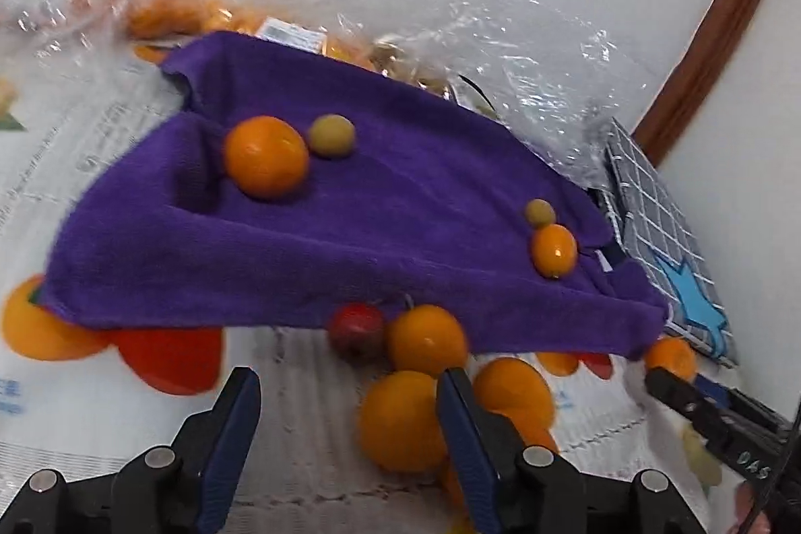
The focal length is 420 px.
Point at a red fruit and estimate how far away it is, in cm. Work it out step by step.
Position in the image: (357, 325)
Edge pixels: (354, 362), (357, 303)
Apparent size = sqrt((357 - 354)^2 + (362 - 303)^2) = 59 px
True size ≈ 2.2 cm
Distance from the camera = focal length * true size / apparent size = 420 * 2.2 / 59 = 15.7 cm
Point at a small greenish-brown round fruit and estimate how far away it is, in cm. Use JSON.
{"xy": [331, 137], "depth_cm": 23.0}
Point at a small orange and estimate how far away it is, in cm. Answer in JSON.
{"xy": [267, 157], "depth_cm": 17.5}
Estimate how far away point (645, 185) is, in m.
0.431
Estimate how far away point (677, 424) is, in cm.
22.3
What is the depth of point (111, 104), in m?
0.206
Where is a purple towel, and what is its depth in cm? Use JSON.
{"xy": [421, 215], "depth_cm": 24.0}
